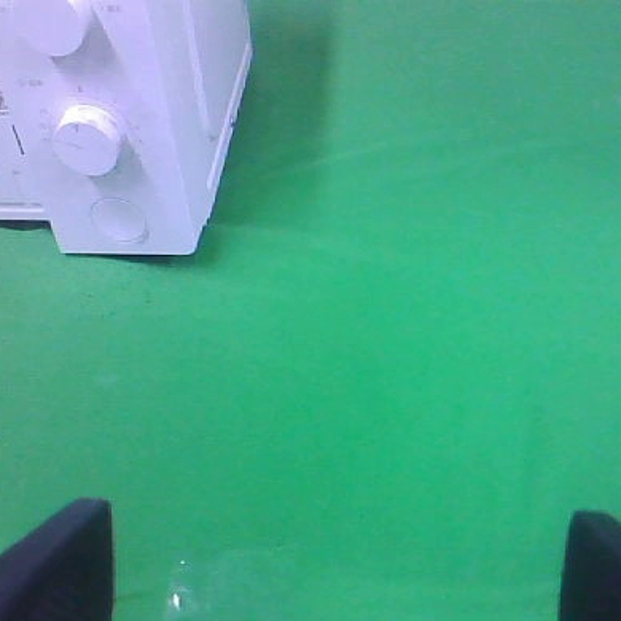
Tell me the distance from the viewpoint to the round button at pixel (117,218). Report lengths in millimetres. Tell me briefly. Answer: It's roughly 506 millimetres from the lens.
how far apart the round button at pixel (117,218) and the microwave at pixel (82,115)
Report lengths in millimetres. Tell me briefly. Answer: Around 77 millimetres, point to point.
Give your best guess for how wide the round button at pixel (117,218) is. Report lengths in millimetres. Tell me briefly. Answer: roughly 33 millimetres
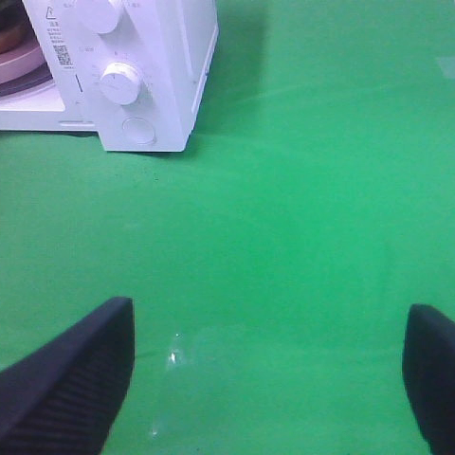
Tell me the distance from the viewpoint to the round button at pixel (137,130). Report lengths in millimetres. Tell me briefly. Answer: It's roughly 506 millimetres from the lens.
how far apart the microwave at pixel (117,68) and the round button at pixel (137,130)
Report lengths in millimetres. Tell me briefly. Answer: Around 77 millimetres, point to point.
